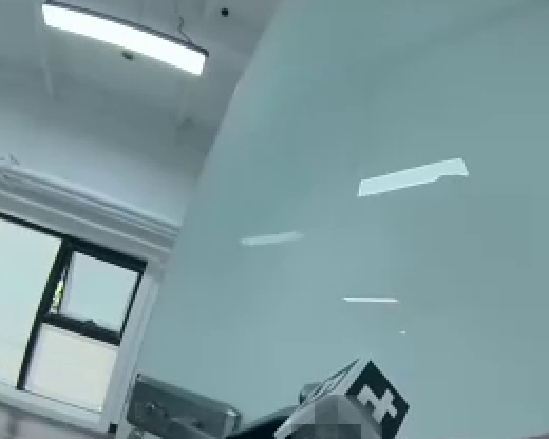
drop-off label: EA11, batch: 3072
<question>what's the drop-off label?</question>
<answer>EA11</answer>
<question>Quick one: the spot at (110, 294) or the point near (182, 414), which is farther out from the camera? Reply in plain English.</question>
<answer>Depth comparison of the point near (182, 414) and the spot at (110, 294): the farther is the spot at (110, 294).</answer>
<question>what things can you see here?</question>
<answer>a ceiling light, a window, pipes, a big pale glossy panel, a black and white marker, a grey metallic object</answer>
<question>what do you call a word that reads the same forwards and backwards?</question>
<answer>it's called a palindrome, like "level".</answer>
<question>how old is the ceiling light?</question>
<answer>can't tell from the photo</answer>
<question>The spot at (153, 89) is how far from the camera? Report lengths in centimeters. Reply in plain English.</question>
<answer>The distance from the camera to the spot at (153, 89) is 267 centimetres.</answer>
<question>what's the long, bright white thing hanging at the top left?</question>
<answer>a ceiling light</answer>
